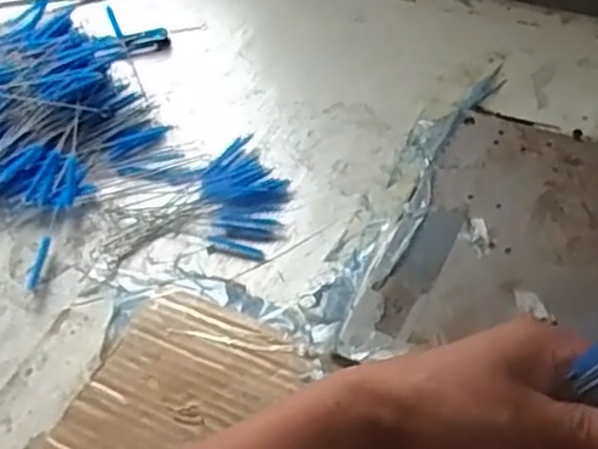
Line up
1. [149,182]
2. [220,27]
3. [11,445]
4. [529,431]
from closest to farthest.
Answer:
[529,431] → [11,445] → [149,182] → [220,27]

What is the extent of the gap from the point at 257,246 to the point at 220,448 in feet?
0.587

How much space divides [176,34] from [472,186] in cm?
33.4

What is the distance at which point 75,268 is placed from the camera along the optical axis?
538 mm

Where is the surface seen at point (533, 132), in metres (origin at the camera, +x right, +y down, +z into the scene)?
(0.180, -0.070, 0.532)

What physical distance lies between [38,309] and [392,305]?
242mm

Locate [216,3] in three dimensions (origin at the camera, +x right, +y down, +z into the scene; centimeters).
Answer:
(-8.0, -21.9, 71.5)

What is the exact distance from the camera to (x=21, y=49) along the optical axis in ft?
2.050

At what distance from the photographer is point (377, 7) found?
2.221 feet

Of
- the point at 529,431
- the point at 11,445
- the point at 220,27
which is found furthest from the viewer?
the point at 220,27

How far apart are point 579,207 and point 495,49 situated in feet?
0.633

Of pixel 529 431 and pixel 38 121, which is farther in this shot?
pixel 38 121

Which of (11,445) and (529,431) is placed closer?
(529,431)

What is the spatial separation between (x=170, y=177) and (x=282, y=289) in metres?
0.143

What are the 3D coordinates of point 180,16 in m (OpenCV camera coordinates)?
(-0.114, -0.205, 0.716)

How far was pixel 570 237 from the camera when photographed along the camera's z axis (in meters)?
0.469

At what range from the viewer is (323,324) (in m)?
0.472

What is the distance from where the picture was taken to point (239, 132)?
23.27 inches

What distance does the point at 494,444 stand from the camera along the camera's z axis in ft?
1.108

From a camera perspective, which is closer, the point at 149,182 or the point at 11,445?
the point at 11,445

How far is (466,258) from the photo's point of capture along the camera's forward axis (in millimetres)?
473

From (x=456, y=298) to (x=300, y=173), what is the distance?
16.5cm

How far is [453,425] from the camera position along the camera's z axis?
1.105 feet
